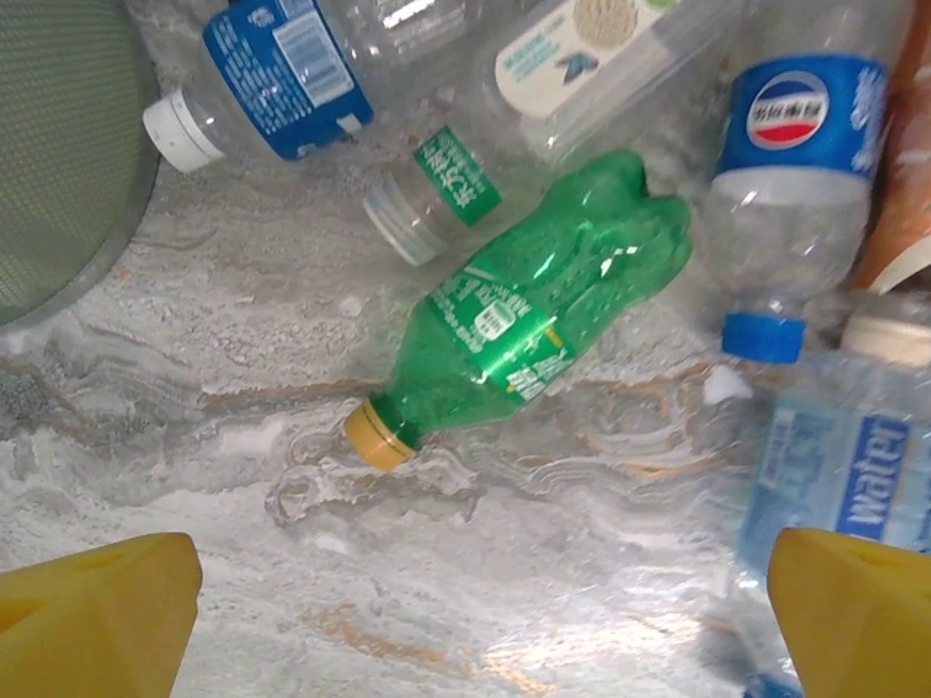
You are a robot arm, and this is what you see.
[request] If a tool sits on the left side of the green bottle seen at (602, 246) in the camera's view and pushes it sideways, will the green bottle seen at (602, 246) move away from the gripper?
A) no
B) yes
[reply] B
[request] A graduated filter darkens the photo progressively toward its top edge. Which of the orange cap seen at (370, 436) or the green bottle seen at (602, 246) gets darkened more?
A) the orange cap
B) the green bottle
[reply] B
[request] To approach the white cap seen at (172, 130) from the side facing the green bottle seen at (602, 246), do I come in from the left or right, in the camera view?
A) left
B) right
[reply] B
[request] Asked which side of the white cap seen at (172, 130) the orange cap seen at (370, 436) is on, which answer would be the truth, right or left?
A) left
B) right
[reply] B
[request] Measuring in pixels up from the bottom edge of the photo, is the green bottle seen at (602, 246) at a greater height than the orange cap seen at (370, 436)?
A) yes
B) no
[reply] A
